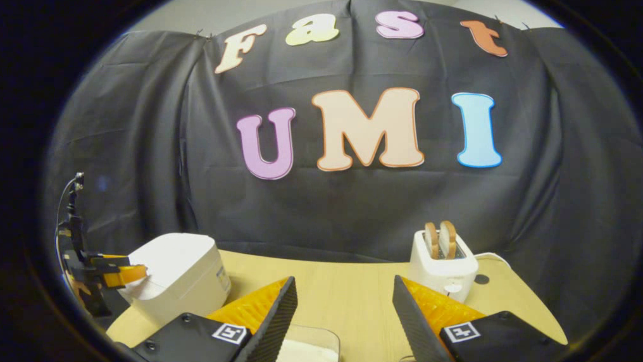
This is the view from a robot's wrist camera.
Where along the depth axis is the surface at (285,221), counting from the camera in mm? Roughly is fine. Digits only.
801
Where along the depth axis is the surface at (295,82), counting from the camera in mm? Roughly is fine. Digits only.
699
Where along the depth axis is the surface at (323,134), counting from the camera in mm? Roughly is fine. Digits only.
700
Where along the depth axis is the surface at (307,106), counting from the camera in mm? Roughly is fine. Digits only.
699
